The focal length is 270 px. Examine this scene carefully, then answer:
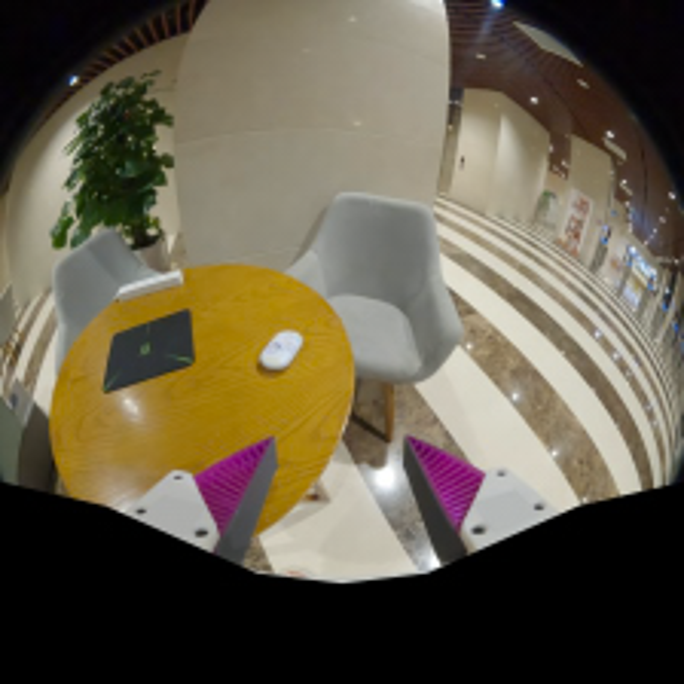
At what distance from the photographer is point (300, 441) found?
38.5 cm

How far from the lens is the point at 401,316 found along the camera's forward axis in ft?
3.81

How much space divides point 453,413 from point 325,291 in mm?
985

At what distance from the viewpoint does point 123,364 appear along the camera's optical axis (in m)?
0.44

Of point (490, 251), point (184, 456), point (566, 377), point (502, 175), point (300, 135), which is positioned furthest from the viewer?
point (502, 175)

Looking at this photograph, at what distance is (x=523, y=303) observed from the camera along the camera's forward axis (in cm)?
242.4

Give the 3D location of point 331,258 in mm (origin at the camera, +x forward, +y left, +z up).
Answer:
(1189, 51, 382)

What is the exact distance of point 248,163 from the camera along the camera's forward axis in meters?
0.91

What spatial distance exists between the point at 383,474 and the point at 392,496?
0.394 feet

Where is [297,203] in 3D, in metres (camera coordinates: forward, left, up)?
(1.147, 0.213, 0.660)

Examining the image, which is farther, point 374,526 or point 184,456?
point 374,526

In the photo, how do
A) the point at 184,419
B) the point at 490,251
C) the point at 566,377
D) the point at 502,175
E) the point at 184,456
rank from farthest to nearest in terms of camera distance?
the point at 502,175, the point at 490,251, the point at 566,377, the point at 184,419, the point at 184,456

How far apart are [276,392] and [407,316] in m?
0.85

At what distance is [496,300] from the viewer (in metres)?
2.38

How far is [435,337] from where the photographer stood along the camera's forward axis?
0.91 m

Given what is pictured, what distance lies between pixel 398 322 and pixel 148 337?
93.6 centimetres

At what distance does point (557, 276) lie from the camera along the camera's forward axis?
10.904 feet

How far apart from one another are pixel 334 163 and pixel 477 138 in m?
6.42

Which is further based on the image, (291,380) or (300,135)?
(300,135)

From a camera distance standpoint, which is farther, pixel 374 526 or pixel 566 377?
pixel 566 377

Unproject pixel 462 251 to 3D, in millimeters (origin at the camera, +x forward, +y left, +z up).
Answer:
(3204, -1618, 1201)

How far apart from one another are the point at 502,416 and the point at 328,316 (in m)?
1.39

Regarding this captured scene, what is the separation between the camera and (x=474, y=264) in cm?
295.9
